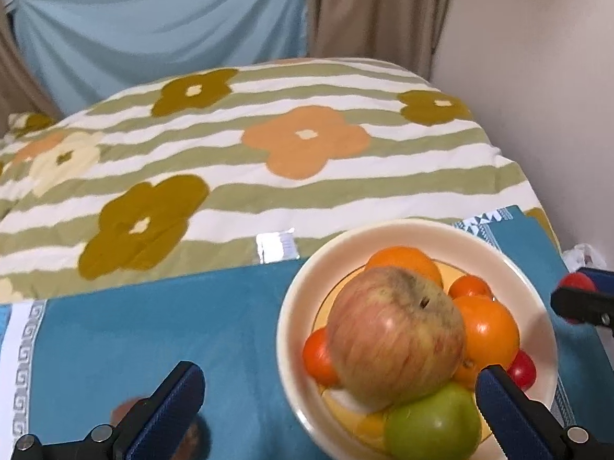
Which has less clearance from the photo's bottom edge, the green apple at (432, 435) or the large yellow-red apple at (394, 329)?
The green apple.
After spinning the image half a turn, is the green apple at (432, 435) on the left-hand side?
Yes.
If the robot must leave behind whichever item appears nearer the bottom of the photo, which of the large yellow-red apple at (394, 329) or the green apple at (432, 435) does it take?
The large yellow-red apple.
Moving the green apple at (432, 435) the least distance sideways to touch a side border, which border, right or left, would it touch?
Right.
